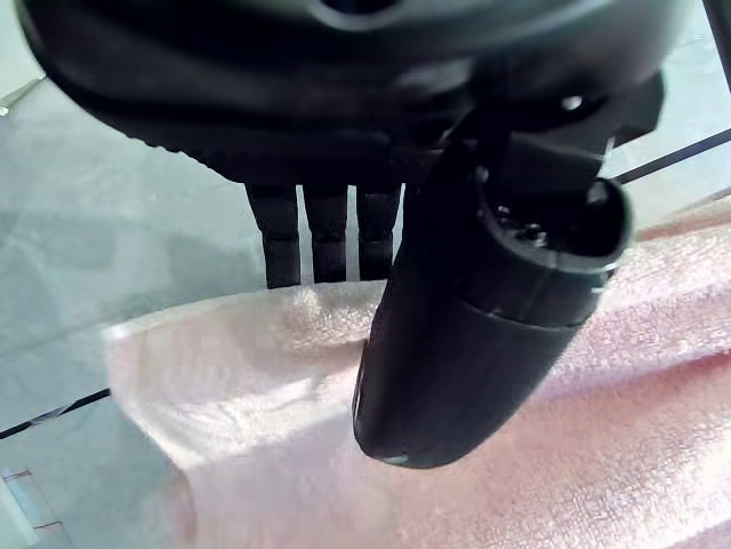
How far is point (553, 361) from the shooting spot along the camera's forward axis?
0.06 m

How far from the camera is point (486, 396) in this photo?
0.06 meters

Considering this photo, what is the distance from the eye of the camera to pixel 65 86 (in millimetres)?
48

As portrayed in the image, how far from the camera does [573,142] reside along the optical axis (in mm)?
49

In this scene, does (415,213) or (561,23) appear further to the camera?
(415,213)

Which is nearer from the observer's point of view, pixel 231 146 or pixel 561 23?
pixel 561 23

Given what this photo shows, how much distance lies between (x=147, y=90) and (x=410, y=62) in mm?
37

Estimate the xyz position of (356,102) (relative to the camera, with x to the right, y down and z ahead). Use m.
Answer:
(-0.004, -0.028, 0.052)

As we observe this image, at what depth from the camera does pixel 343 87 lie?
0.05 m

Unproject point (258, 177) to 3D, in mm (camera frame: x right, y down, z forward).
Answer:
(-27, -24, 77)

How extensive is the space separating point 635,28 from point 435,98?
2.4 centimetres

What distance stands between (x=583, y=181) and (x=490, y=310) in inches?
0.95

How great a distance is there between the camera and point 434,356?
62mm

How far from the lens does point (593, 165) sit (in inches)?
2.03

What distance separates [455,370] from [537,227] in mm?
27

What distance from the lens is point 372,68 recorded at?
0.05 meters

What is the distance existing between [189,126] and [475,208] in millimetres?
48

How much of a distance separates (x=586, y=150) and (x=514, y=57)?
0.02 meters

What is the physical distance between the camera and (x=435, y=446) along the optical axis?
2.95 inches

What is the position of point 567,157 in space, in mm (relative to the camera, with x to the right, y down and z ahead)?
(27, -19, 50)
